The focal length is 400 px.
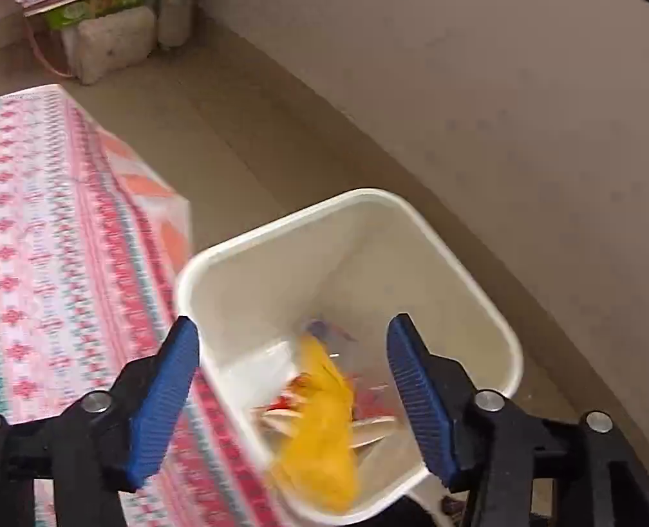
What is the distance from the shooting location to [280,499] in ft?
0.704

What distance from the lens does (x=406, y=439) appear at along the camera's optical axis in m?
0.409

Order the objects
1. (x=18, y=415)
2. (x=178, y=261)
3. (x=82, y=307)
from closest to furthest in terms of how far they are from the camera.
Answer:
1. (x=18, y=415)
2. (x=82, y=307)
3. (x=178, y=261)

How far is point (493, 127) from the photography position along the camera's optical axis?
19.23 inches

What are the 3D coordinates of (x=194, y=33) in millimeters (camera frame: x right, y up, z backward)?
(-324, 579, -840)

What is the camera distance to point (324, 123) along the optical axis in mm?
735

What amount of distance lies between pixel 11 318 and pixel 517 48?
23.39 inches

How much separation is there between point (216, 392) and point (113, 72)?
84.6cm

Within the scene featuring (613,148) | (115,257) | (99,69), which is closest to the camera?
(115,257)

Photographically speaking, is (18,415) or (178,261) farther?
(178,261)

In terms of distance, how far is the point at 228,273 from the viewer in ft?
1.048

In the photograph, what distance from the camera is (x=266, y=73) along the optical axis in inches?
30.82

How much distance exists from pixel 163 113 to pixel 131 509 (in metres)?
0.739

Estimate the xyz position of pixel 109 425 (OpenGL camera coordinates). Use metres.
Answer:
(-0.043, -0.034, -0.068)

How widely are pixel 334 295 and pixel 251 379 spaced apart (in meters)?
0.148

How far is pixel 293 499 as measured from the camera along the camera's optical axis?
0.708 ft

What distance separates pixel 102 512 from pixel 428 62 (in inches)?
23.54

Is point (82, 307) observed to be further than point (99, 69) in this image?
No

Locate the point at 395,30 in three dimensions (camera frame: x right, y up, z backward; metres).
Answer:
(0.114, 0.347, -0.517)

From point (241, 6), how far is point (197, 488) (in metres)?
0.886

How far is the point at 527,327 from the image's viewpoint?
598 millimetres

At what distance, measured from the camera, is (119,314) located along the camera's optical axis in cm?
25.3

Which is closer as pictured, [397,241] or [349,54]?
[397,241]
